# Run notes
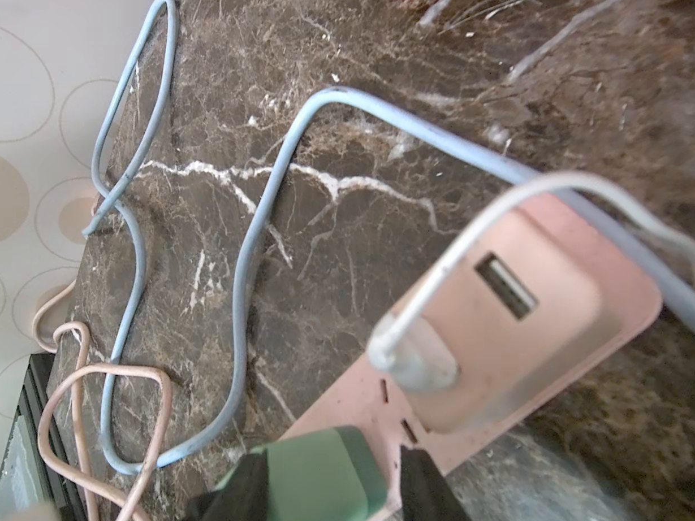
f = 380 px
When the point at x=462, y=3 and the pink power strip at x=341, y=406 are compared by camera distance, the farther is the point at x=462, y=3.
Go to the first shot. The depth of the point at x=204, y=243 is 26 centimeters.
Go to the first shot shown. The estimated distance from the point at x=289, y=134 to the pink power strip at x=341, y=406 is 14 centimeters.
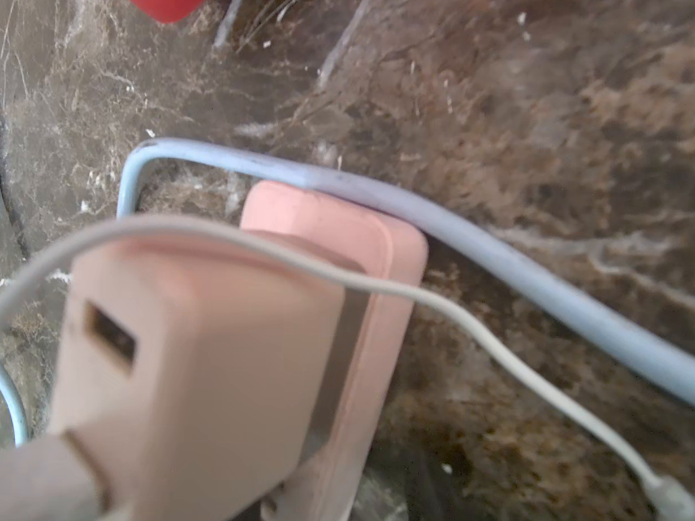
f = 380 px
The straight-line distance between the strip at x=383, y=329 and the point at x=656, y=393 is 6 centimeters.
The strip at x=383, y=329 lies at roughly 9 centimeters from the camera.
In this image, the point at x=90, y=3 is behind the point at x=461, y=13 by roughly 10 centimeters.
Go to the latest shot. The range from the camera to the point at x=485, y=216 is 9 centimeters.
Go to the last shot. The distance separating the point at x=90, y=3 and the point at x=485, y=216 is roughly 23 centimeters.
